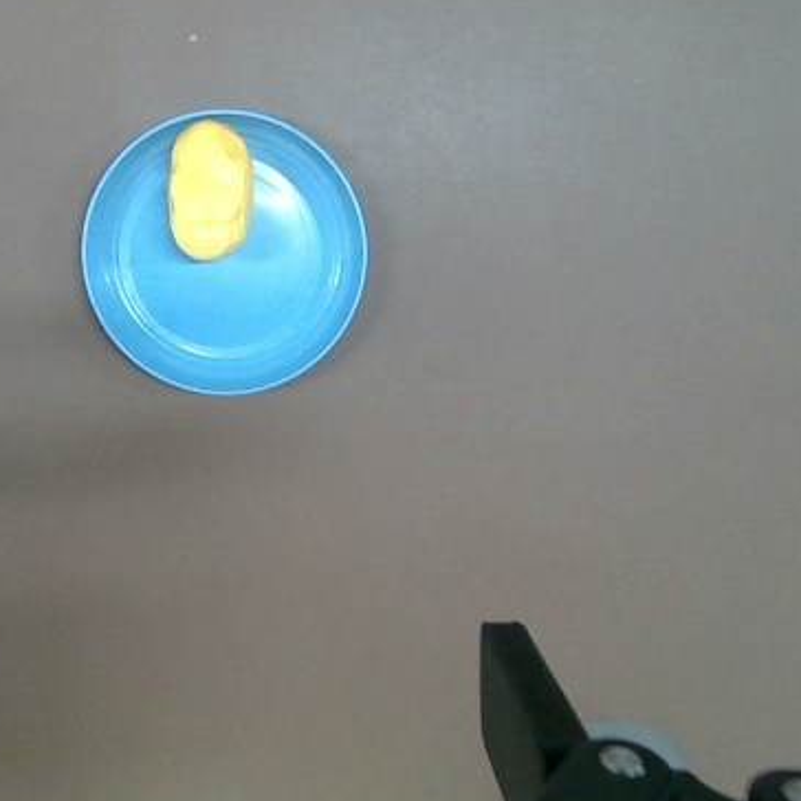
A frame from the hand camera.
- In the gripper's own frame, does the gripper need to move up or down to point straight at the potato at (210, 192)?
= up
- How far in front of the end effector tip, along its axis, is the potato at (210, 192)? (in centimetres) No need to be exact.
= 40
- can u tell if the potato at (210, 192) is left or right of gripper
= left
